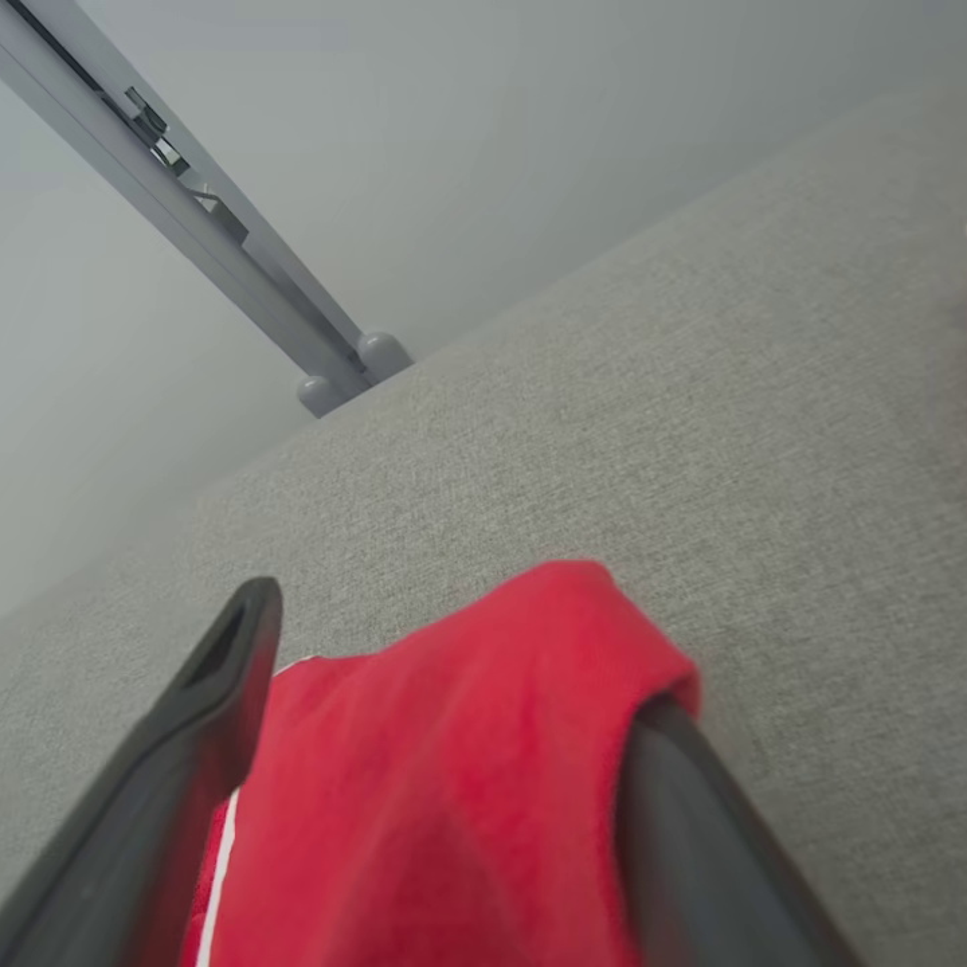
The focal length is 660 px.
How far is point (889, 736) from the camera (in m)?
0.136
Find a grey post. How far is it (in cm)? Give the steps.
Pixel: (180, 200)
Opposite edges: (137, 210), (203, 147)
Apparent size = sqrt((203 - 137)^2 + (210 - 147)^2) = 91 px
Physical size: about 7.2 cm
Distance = focal length * physical size / apparent size = 660 * 7.2 / 91 = 52.2 cm
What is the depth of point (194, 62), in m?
0.447
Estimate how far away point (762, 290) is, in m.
0.225
